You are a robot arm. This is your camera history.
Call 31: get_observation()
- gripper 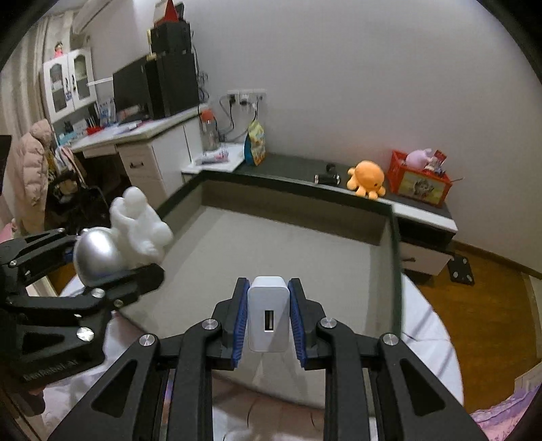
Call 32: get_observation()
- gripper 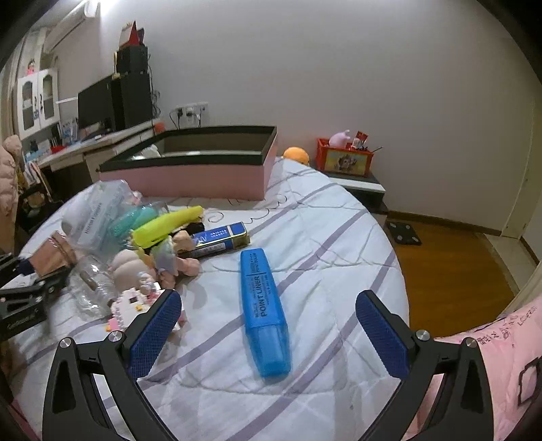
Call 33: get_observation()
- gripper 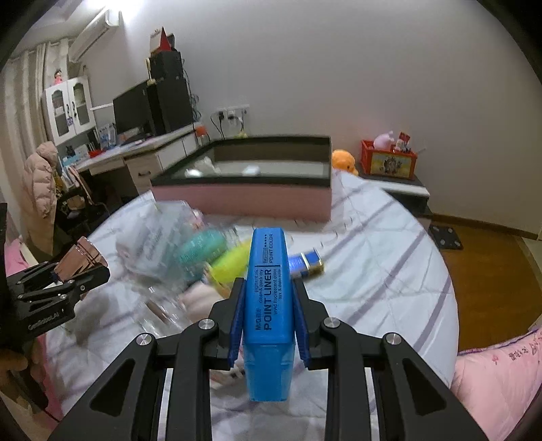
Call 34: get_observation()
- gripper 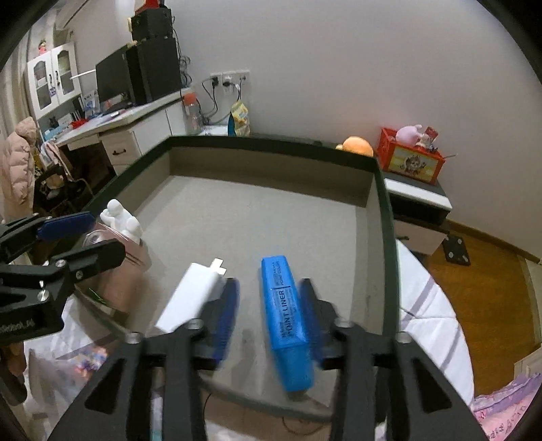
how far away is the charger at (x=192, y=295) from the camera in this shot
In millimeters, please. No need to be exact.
Its depth is about 115 millimeters.
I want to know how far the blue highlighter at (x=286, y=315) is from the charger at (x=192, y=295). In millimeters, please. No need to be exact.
Roughly 60 millimeters in a straight line.
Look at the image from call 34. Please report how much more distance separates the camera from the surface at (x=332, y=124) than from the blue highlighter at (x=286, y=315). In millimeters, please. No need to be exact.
Around 845 millimeters, I think.
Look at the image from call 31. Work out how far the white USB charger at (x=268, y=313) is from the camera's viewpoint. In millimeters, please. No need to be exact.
Roughly 106 millimeters.
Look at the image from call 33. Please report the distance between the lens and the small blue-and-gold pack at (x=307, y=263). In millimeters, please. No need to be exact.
Estimated at 186 millimeters.
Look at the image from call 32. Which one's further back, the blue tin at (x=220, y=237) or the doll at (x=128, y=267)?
The blue tin is farther.
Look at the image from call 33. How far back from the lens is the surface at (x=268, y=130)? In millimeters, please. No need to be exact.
Looks like 1270 millimeters.
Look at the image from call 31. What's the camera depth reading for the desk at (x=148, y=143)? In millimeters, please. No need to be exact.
Maybe 774 millimeters.
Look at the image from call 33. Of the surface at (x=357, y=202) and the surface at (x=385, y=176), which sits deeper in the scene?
Looks like the surface at (x=385, y=176).
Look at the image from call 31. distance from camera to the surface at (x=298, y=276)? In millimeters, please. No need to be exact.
It's roughly 223 millimeters from the lens.
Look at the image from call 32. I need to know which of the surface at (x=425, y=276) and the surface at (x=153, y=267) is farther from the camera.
The surface at (x=425, y=276), by depth.
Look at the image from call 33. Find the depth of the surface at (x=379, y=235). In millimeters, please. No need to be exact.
Around 217 millimeters.
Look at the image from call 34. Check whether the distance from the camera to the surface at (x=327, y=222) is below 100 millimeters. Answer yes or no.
No
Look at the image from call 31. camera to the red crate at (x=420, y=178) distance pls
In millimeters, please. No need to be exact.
Close to 776 millimeters.
